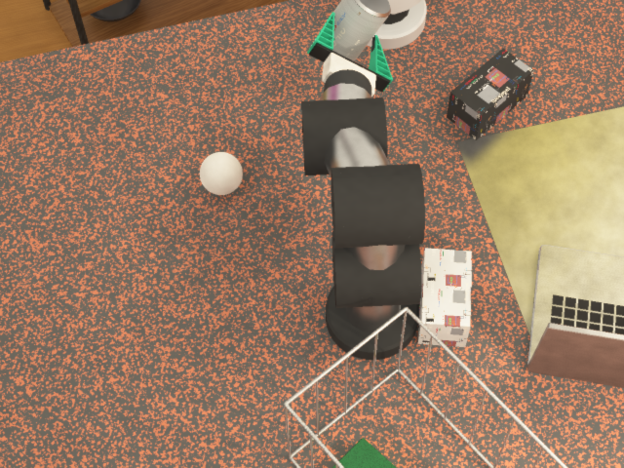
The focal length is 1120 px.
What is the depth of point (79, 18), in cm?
248.0
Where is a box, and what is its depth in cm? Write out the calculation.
Position in the image: (446, 296)
Edge pixels: (444, 343), (446, 249)
Size in the image = √((446 - 444)² + (343 - 249)²) = 94 px
Actual size ≈ 13.8 cm
Depth = focal length · actual size / size in the image = 1120 · 13.8 / 94 = 164.4 cm
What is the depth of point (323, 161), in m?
1.544
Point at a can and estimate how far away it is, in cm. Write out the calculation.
Position in the image: (357, 24)
Edge pixels: (336, 7), (373, 35)
Size in the image = √((373 - 336)² + (35 - 7)²) = 46 px
Actual size ≈ 7.2 cm
Depth = focal length · actual size / size in the image = 1120 · 7.2 / 46 = 175.3 cm
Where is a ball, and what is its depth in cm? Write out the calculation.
Position in the image: (220, 174)
Edge pixels: (200, 173), (242, 173)
Size in the image = 242 - 200 = 42 px
Actual size ≈ 6.6 cm
Depth = focal length · actual size / size in the image = 1120 · 6.6 / 42 = 176.0 cm
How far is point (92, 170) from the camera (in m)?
1.826
